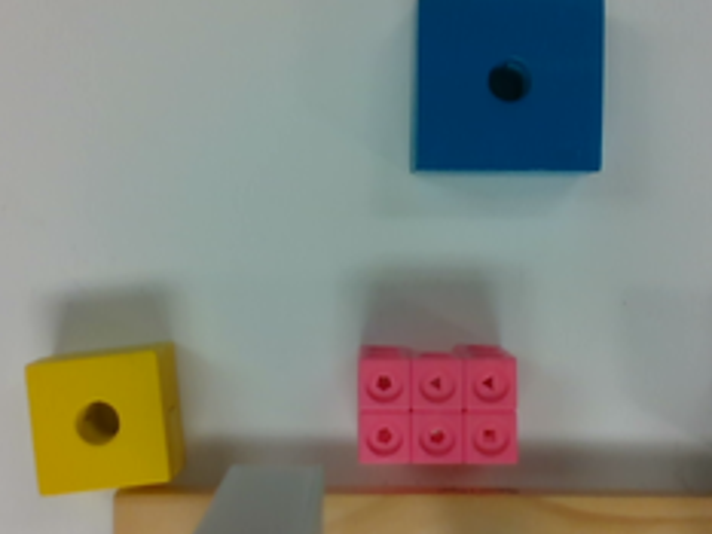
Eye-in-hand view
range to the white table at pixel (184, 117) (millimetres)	378
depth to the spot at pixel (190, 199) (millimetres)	379
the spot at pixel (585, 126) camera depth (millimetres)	350
